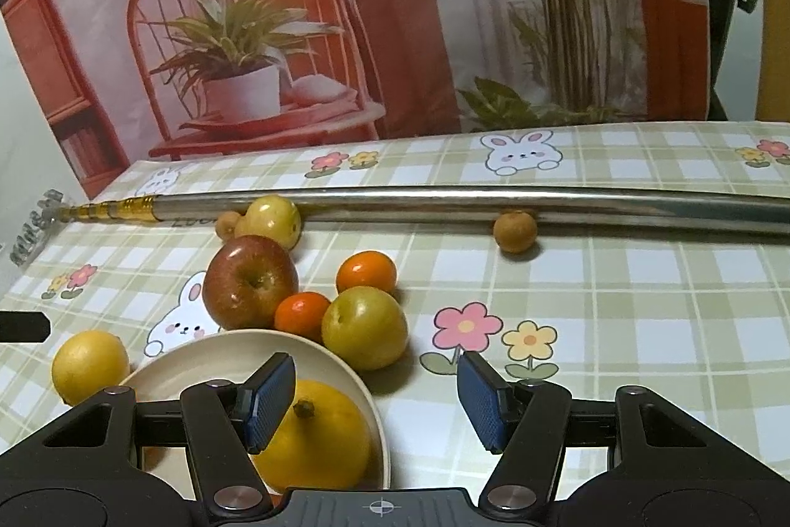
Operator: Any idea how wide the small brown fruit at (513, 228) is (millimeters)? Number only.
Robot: 30
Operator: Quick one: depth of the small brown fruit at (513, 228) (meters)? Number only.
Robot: 0.305
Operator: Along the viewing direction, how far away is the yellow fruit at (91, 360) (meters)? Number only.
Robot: 0.265
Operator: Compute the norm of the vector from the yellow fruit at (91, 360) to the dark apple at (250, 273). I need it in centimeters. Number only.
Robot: 12.8
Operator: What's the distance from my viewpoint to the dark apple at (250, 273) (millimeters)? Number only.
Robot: 289
